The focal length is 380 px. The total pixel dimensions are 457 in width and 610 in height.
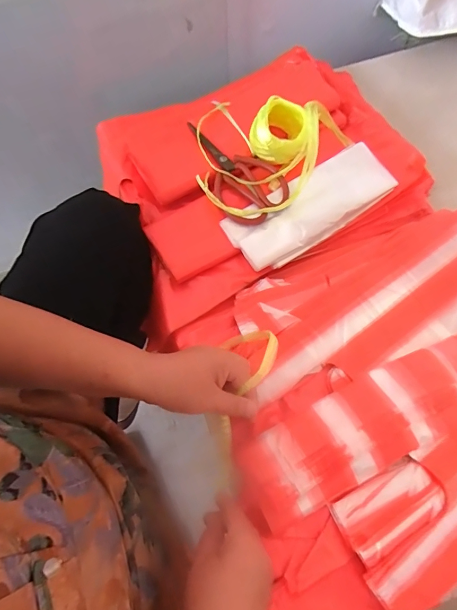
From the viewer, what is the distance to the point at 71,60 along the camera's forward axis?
696 mm

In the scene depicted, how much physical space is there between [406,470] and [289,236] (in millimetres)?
329

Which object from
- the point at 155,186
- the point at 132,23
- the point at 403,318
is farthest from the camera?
the point at 132,23

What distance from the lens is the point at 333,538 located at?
1.355 ft

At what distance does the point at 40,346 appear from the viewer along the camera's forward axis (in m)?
0.340

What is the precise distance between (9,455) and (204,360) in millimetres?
187

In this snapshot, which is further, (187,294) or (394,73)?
(394,73)

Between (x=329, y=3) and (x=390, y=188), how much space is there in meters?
0.434

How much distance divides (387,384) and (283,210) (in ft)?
0.908

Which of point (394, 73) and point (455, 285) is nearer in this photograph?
point (455, 285)

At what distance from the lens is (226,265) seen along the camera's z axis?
21.87 inches

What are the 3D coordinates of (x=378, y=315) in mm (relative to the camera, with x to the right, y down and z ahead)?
(196, 14, 502)

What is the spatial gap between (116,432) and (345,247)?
42.0 cm

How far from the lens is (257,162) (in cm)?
60.2

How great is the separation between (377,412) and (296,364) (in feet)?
0.350

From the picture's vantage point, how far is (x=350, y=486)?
42.1 cm

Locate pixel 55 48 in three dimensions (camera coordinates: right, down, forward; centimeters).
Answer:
(-29.8, -44.2, 66.1)

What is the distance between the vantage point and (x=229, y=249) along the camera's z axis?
1.821 feet

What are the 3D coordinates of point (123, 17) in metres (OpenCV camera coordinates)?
(-0.179, -0.490, 0.653)

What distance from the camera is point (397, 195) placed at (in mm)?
588

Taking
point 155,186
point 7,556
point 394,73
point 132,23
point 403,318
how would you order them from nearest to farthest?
point 7,556 → point 403,318 → point 155,186 → point 132,23 → point 394,73

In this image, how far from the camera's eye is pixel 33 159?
2.884ft

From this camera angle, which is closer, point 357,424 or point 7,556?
point 7,556
